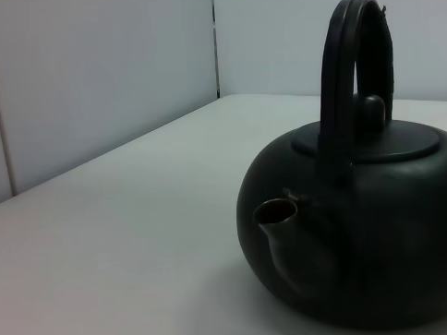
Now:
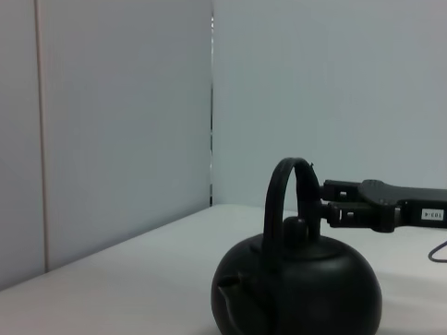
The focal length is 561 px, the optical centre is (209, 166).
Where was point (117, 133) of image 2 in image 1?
[90, 8]
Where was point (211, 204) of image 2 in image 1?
[218, 96]
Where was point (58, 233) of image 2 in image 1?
[25, 146]
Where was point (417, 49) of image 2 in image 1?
out of view
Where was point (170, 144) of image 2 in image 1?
[162, 22]
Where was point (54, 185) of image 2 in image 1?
[8, 81]
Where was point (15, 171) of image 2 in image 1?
out of view
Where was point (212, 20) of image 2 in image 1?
out of view
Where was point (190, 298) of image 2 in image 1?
[205, 219]
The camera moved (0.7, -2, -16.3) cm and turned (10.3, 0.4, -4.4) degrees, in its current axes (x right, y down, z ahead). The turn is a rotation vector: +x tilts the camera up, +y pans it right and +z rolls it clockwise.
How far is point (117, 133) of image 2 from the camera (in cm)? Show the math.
Match in image 1: (90, 8)
Lens distortion: small
Without the rotation = (90, 8) rotated by (-10.3, -0.4, 4.4) degrees = (98, 104)
Disparity in y = 104 - 133 = -29 px
Pixels from centre = 104 - 166 = -62 px
Depth = (focal length * move down - pixels from centre * move ahead) / disparity = (561 * (-2) - (-62) * (-16.3)) / (-29) = (-1122 - 1010.6) / (-29) = -2132.6 / (-29) = 73.5 cm
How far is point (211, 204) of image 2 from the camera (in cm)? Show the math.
Match in image 1: (218, 96)
Lens distortion: small
Without the rotation = (218, 96) rotated by (-10.3, -0.4, 4.4) degrees = (215, 198)
Disparity in y = 198 - 204 = -6 px, too small to triangulate
Depth: about 100.8 cm
